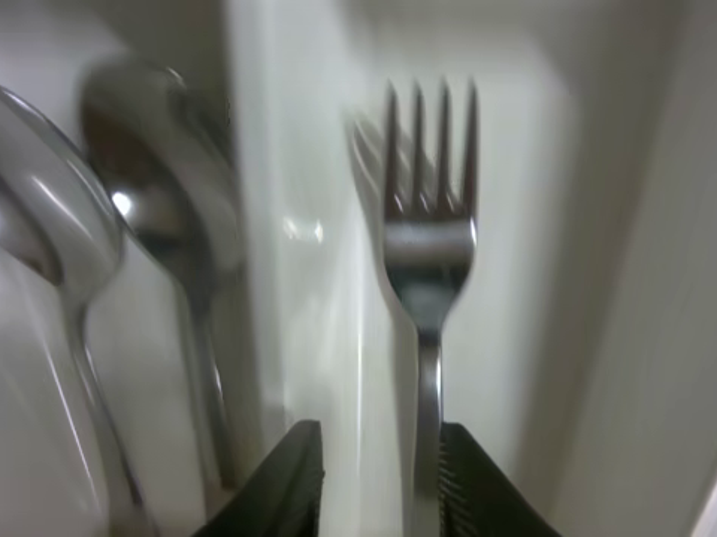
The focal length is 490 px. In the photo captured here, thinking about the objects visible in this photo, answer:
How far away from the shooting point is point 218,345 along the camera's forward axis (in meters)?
0.152

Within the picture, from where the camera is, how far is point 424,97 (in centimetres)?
12.3

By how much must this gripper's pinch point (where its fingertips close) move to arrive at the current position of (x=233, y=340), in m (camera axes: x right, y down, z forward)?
(-0.041, -0.012, 0.056)

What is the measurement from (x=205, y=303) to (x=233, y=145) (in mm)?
48

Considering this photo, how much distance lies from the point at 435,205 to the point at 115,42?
0.090 m

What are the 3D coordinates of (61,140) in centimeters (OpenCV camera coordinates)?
(-7.5, -3.2, 12.3)

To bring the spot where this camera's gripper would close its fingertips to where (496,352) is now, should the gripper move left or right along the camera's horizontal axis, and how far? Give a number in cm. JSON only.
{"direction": "right", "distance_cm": 4.2}

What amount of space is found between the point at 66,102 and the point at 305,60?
6.3cm

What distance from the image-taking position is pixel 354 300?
15.0 centimetres

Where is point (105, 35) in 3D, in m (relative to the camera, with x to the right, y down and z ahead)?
(-0.062, -0.057, 0.119)

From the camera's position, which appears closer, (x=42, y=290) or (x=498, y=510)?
(x=498, y=510)

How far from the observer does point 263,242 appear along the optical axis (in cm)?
13.5

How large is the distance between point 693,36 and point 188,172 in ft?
0.410

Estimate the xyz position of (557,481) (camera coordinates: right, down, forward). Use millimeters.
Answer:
(74, 79, 176)

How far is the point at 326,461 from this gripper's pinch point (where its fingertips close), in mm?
86

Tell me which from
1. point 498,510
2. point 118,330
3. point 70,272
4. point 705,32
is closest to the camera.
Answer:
point 498,510

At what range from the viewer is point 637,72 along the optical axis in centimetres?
11.5

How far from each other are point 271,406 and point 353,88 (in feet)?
0.334

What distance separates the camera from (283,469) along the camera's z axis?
72 mm

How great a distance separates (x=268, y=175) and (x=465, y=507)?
9.3 centimetres

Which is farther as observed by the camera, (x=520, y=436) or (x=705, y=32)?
(x=520, y=436)

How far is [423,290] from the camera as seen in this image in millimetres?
142

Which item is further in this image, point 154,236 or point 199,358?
point 199,358

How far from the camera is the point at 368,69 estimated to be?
121mm

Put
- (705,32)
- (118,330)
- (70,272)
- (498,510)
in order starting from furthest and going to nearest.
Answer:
(118,330), (70,272), (705,32), (498,510)

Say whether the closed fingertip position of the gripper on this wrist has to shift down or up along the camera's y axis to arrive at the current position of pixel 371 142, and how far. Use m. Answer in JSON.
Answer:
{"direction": "up", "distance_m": 0.068}

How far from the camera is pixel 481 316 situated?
0.149 meters
